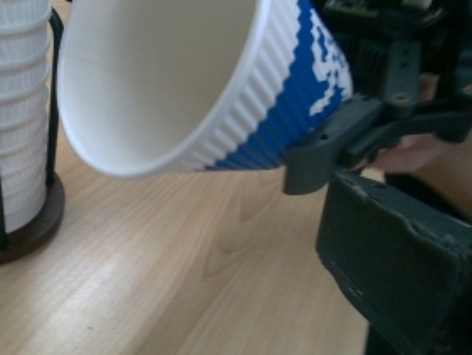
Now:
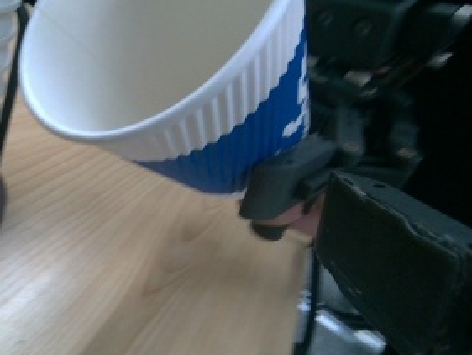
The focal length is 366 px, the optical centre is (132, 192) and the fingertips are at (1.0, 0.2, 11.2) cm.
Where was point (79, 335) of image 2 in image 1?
[144, 319]
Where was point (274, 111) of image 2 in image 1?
[297, 95]
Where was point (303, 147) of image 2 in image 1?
[341, 114]
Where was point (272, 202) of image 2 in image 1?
[314, 178]
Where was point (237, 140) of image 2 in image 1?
[268, 132]
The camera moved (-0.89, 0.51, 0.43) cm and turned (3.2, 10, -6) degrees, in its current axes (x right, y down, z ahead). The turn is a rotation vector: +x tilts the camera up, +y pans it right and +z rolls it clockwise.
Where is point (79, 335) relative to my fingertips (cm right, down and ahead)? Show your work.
Same point in image 1: (144, 319)
Lens distortion: small
With the camera's turn undone = (144, 319) rotated by (-3.2, -10, 6) degrees = (64, 341)
Disparity in x = 64 − 79 = -15 px
Pixels from centre = 64 − 132 = -68 px
Depth = (focal length × move right − pixels from centre × move ahead) ÷ disparity = (366 × (-0.89) − (-68) × 0.43) ÷ (-15) = (-325.74 − (-29.24)) ÷ (-15) = -296.5 ÷ (-15) = 19.8 cm
Right of the camera = (x − centre x) × depth ÷ focal length = (79 − 132) × 19.8 ÷ 366 = -2.9 cm
Down from the camera = (y − centre y) × depth ÷ focal length = (335 − 192) × 19.8 ÷ 366 = 7.7 cm
Offset = (right, down, depth) − fingertips = (-2.9, 7.7, 19.8) − (1.0, 0.2, 11.2) = (-3.9, 7.5, 8.6) cm
Between the fingers? no
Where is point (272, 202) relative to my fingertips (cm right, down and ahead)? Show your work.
Same point in image 1: (314, 178)
Lens distortion: small
With the camera's turn undone = (314, 178) rotated by (-3.2, -10, 6) degrees = (240, 213)
Disparity in x = 240 − 272 = -32 px
Pixels from centre = 240 − 132 = 108 px
Depth = (focal length × move right − pixels from centre × move ahead) ÷ disparity = (366 × (-0.89) − 108 × 0.43) ÷ (-32) = (-325.74 − 46.44) ÷ (-32) = -372.18 ÷ (-32) = 11.6 cm
Right of the camera = (x − centre x) × depth ÷ focal length = (272 − 132) × 11.6 ÷ 366 = 4.4 cm
Down from the camera = (y − centre y) × depth ÷ focal length = (202 − 192) × 11.6 ÷ 366 = 0.3 cm
Offset = (right, down, depth) − fingertips = (4.4, 0.3, 11.6) − (1.0, 0.2, 11.2) = (3.4, 0.1, 0.4) cm
Between the fingers? maybe
